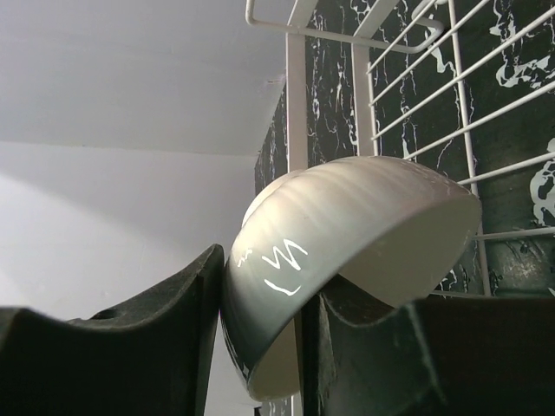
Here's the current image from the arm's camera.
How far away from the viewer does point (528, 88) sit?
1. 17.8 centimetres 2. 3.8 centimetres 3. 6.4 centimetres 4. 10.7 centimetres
1. 17.8 centimetres
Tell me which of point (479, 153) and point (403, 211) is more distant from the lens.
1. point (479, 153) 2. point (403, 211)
1. point (479, 153)
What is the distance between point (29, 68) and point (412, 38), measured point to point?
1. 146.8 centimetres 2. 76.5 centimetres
2. 76.5 centimetres
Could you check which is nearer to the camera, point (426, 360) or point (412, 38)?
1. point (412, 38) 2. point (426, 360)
2. point (426, 360)
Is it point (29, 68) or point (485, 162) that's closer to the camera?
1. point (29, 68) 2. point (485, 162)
2. point (485, 162)
